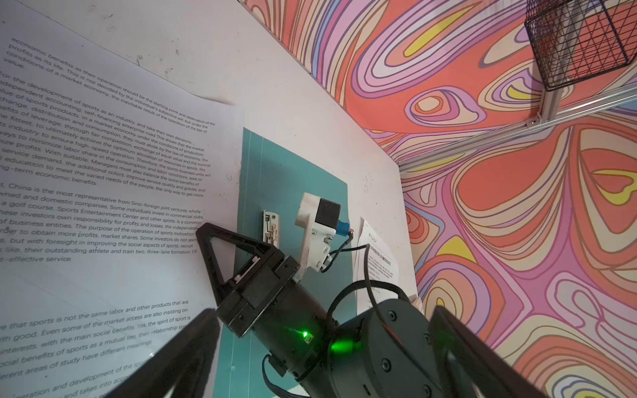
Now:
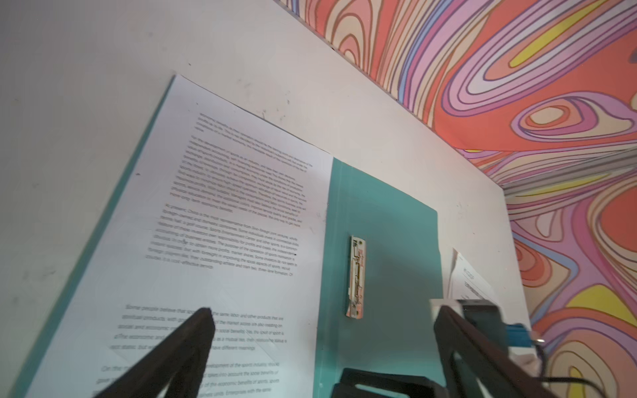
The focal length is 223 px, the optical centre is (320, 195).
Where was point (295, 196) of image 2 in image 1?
[193, 166]
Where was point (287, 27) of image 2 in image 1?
out of view
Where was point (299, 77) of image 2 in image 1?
[194, 23]
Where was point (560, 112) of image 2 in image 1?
[437, 102]
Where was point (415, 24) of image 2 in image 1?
out of view
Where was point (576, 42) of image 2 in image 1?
[448, 43]
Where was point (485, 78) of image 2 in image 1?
[385, 63]
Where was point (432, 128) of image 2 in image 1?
[344, 107]
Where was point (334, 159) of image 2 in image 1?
[243, 127]
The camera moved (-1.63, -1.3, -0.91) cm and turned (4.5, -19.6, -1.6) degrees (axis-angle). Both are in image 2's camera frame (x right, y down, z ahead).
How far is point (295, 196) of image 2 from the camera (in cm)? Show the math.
In image 1: (193, 166)
Lens distortion: small
Corrected for the turn = (193, 166) rotated by (-4.5, 19.6, 1.6) degrees = (281, 184)
Disparity in x = 281 - 295 = -14 px
Pixels from centre = 281 - 320 = -39 px
Depth = (focal length × move right - pixels from centre × move ahead) / disparity = (223 × (-1.63) - (-39) × (-0.91)) / (-14) = (-363.49 - 35.49) / (-14) = -398.98 / (-14) = 28.5 cm
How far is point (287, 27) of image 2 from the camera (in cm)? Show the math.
In image 1: out of view, so can't triangulate
Depth ≈ 36.6 cm
